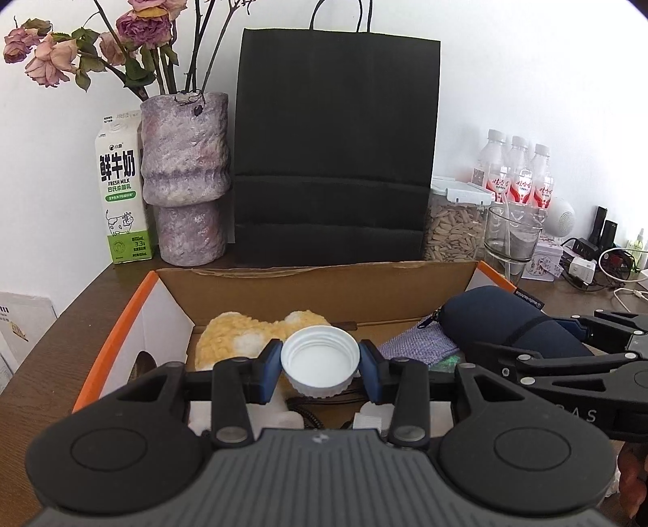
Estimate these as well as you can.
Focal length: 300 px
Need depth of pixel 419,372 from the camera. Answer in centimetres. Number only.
9.1

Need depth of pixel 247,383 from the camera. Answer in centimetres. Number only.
9.5

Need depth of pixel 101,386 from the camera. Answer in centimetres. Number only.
12.8

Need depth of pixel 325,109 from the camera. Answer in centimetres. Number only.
32.5

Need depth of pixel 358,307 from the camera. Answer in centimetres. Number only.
29.3

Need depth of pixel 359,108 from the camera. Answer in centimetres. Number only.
32.4

